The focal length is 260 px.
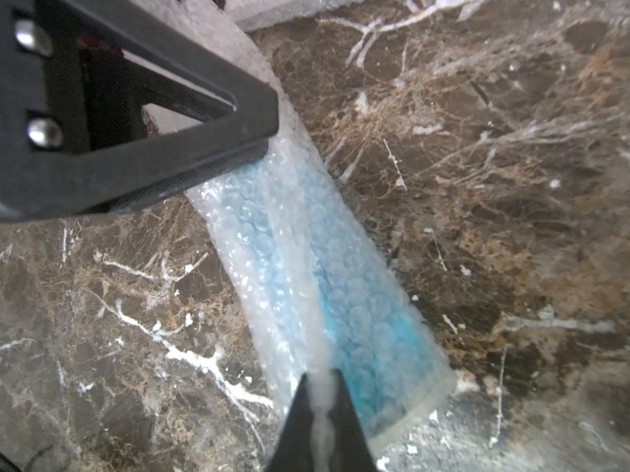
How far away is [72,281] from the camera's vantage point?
0.999 ft

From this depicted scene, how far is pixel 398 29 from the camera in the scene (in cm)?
16.9

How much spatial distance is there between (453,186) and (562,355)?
90mm

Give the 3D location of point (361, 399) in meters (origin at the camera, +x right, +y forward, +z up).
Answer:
(0.018, 0.102, -0.059)

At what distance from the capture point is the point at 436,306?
0.143m

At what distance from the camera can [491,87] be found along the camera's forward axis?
0.142 metres

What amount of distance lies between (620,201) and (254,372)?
0.725 feet

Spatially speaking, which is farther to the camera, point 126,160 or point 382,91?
point 382,91

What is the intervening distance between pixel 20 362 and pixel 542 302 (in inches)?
20.96

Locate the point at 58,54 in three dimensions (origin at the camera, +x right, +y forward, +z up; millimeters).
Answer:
(-69, 73, 46)

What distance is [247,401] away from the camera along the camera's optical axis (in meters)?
0.189

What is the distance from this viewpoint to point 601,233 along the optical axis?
0.117 meters

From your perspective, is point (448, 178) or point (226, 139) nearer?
point (226, 139)

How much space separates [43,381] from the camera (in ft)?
1.022

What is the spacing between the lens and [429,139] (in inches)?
6.04

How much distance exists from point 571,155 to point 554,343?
3.31 inches

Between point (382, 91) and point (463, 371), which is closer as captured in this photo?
point (463, 371)
